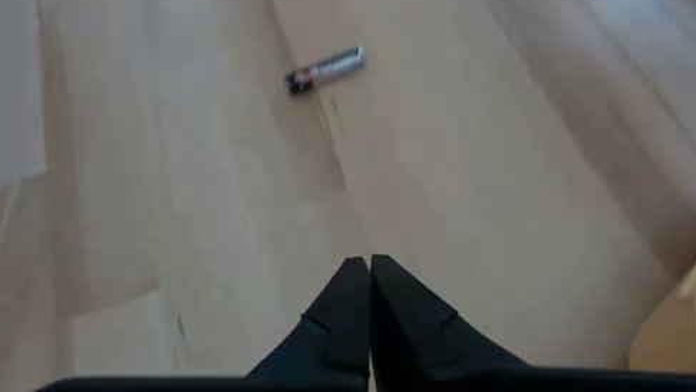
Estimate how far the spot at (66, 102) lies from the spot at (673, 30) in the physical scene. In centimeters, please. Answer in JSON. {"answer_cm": 33}
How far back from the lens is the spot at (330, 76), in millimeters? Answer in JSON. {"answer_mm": 246}
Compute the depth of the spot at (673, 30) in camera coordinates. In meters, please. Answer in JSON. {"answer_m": 0.26}
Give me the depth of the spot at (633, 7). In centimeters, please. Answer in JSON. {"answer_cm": 26}
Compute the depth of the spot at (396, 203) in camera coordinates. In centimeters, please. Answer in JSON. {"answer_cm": 21}
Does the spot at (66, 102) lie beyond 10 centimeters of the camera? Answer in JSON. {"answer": true}
